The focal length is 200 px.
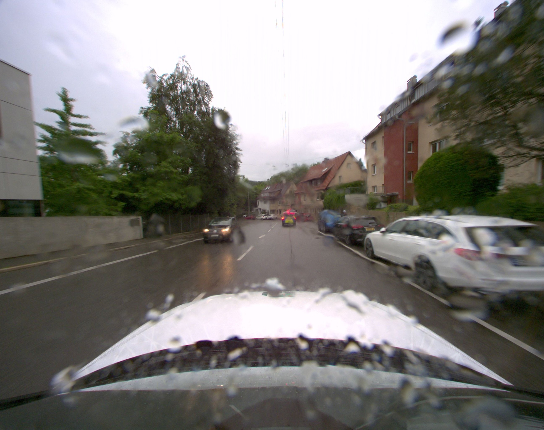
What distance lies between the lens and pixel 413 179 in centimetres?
966

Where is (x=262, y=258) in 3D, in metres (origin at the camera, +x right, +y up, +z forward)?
(-0.49, -1.55, 7.15)

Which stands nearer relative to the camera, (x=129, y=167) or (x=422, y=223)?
(x=422, y=223)

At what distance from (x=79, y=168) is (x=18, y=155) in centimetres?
355

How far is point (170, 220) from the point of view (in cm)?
1694

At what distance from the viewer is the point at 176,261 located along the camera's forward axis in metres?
6.87

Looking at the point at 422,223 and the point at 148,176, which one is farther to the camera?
the point at 148,176

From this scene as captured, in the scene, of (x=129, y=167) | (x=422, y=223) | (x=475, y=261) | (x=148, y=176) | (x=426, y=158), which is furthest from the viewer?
(x=129, y=167)

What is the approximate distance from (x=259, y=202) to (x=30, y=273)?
65.3 meters

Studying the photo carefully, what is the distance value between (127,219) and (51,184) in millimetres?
3933

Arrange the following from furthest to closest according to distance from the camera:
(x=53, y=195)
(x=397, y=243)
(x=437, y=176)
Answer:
(x=53, y=195), (x=437, y=176), (x=397, y=243)

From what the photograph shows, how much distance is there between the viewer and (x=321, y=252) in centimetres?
806

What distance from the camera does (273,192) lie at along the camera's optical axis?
6269 centimetres

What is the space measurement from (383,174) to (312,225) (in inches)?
408

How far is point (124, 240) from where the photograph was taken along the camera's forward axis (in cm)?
1198

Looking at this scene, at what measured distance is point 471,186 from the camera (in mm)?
7073

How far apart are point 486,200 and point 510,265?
4890 millimetres

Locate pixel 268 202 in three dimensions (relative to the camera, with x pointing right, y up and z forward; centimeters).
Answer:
(-250, 370, 6590)

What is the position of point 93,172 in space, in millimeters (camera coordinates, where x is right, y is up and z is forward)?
(-12979, 2939, 14512)

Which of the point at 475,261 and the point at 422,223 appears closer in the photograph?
the point at 475,261

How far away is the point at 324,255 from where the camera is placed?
7.54 meters

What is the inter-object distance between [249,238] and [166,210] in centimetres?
772

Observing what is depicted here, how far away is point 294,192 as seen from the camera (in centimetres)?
5304
